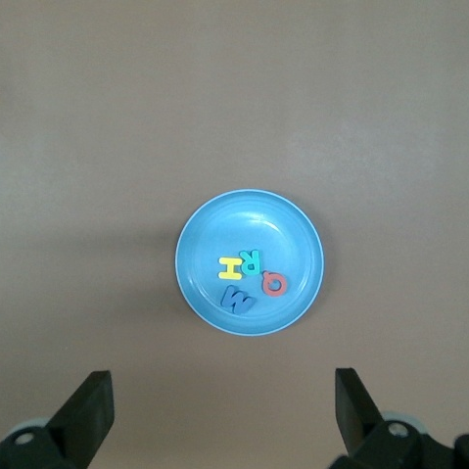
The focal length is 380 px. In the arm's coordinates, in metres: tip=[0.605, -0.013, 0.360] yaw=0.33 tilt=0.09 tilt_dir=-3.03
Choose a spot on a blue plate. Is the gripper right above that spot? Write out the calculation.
Blue plate: pixel (251, 237)
Spot straight below the gripper: (263, 254)
Error right in the image ~ -0.017 m
Error up in the image ~ 0.024 m
Image right, in the arm's axes = (cos(yaw), sin(yaw)) = (cos(0.33), sin(0.33)) = (0.946, 0.324)
Image up, in the arm's axes = (-sin(yaw), cos(yaw)) = (-0.324, 0.946)
Move = error right * image right + error up * image up = -0.017 * (0.946, 0.324) + 0.024 * (-0.324, 0.946) = (-0.024, 0.017) m
New position = tip + move = (0.605, -0.013) + (-0.024, 0.017) = (0.581, 0.004) m
Distance to move = sqrt((-0.024)**2 + 0.017**2) = 0.029 m
Lined up (within 0.02 m)? 0.029 >= 0.02, so no
